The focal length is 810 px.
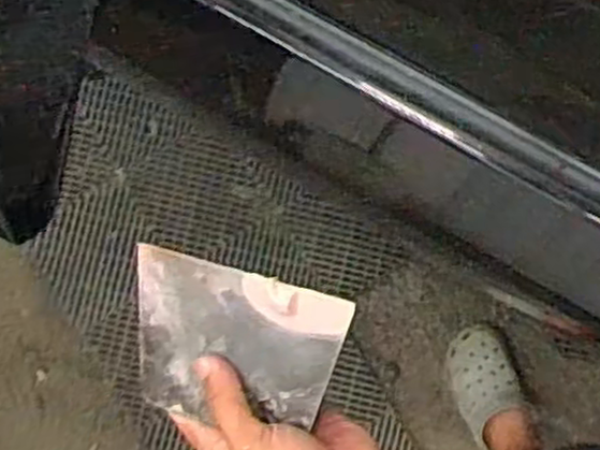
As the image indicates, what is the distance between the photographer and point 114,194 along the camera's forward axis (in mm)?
1471

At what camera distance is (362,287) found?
145.6 cm

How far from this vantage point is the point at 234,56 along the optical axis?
4.914 ft

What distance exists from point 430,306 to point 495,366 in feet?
0.519

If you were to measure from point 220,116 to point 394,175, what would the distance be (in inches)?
13.04

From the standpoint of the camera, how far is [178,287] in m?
0.515

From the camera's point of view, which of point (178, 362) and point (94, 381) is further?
point (94, 381)

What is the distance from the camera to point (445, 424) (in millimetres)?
1453

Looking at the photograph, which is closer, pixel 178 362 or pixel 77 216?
pixel 178 362

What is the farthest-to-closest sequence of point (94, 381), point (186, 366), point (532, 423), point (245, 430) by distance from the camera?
point (94, 381) > point (532, 423) > point (186, 366) > point (245, 430)

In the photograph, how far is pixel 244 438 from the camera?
1.538 ft

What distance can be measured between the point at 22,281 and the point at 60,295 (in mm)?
69

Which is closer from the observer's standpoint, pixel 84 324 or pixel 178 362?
pixel 178 362

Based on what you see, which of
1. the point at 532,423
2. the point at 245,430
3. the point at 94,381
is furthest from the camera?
the point at 94,381

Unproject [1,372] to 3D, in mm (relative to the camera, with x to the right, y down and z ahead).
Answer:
(-521, 259, 1544)

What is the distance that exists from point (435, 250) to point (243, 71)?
1.568 feet

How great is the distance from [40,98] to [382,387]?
103.9cm

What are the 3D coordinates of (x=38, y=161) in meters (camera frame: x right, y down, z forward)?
(-0.158, -0.039, 0.527)

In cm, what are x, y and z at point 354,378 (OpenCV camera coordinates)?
(9.8, 27.0, 143.8)

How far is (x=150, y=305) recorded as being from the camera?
0.527 m

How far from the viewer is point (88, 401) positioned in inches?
59.95

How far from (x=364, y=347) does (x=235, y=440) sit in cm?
98.8

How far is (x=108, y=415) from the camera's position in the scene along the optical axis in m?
1.509
